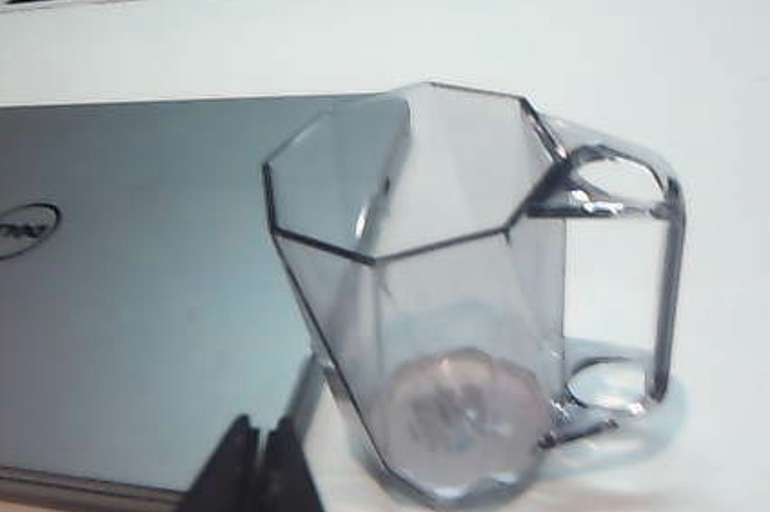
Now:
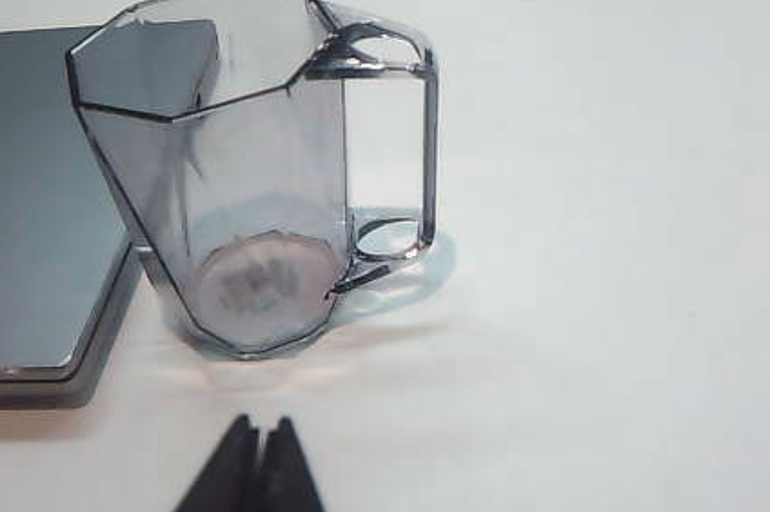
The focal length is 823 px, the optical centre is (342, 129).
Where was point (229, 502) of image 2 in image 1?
on the gripper
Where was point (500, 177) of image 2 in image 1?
[739, 305]
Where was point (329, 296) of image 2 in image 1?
[537, 450]
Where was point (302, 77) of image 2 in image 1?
[522, 217]
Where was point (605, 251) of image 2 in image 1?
out of view
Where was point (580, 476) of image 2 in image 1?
out of view
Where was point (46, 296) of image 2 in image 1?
[229, 409]
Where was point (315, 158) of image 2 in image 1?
[531, 303]
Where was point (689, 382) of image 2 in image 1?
out of view
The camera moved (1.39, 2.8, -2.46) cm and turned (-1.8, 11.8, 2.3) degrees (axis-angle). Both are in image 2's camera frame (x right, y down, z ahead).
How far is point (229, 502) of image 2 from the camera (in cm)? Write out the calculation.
Match in image 1: it moves with the camera, so can't triangulate
Depth ≈ 8.3 cm
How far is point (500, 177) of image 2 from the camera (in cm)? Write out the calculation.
Match in image 1: (739, 305)
Lens distortion: small
Corrected for the turn = (739, 305) rotated by (1.8, -11.8, -2.3) degrees = (550, 255)
Disparity in y = 255 − 177 = 78 px
Pixels from centre = 255 − 129 = 126 px
Depth = (focal length × move down − pixels from centre × move ahead) ÷ disparity = (823 × 2.8 − 126 × (-2.46)) ÷ 78 = (2304.4 − (-309.96)) ÷ 78 = 2614.36 ÷ 78 = 33.5 cm
